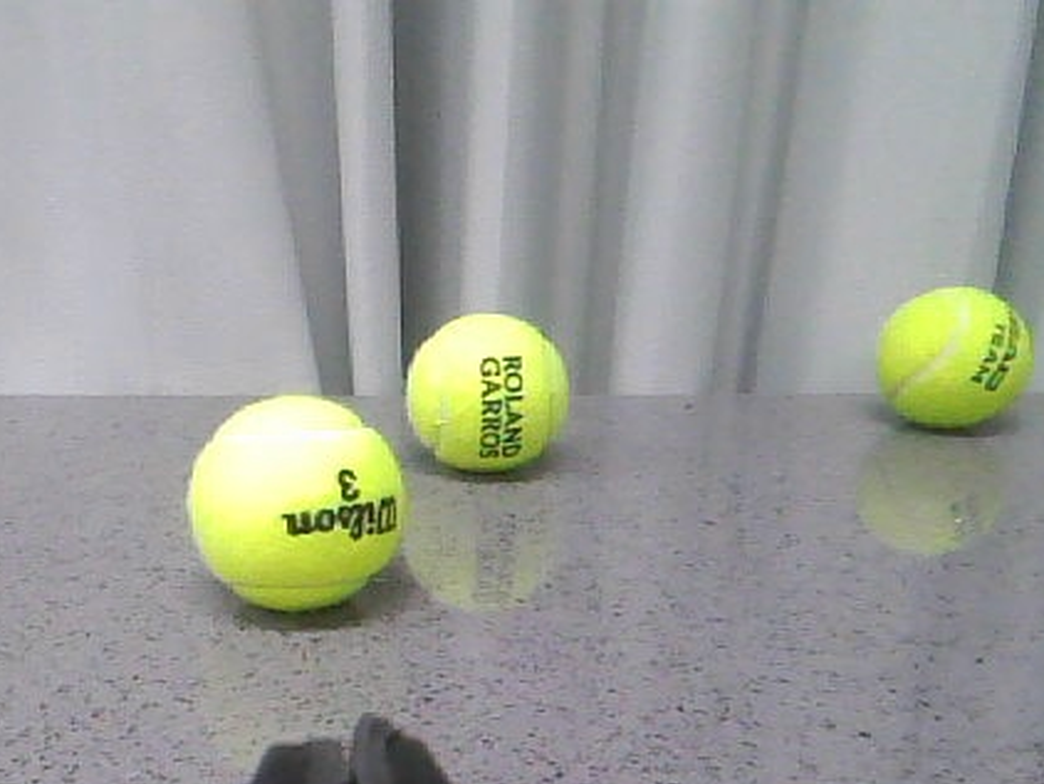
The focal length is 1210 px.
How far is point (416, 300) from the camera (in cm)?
65.0
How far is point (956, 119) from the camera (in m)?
0.59
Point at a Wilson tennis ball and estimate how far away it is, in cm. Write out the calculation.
Position in the image: (295, 488)
Edge pixels: (220, 427), (370, 578)
Apparent size = sqrt((370 - 220)^2 + (578 - 427)^2) = 213 px
Actual size ≈ 6.6 cm
Distance from the camera = focal length * actual size / apparent size = 1210 * 6.6 / 213 = 37.5 cm
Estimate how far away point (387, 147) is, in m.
0.60
